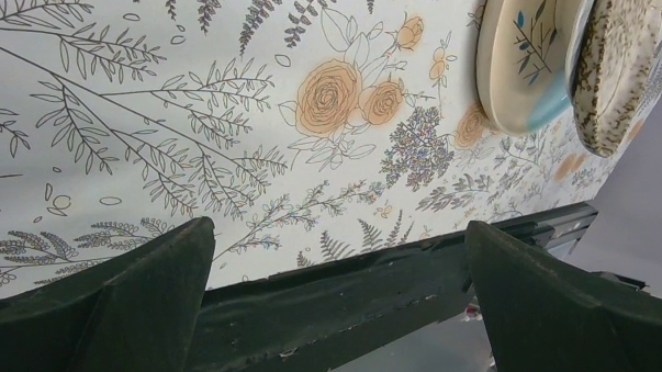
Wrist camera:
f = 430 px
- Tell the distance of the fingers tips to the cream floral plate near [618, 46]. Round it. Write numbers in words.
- twenty-seven centimetres
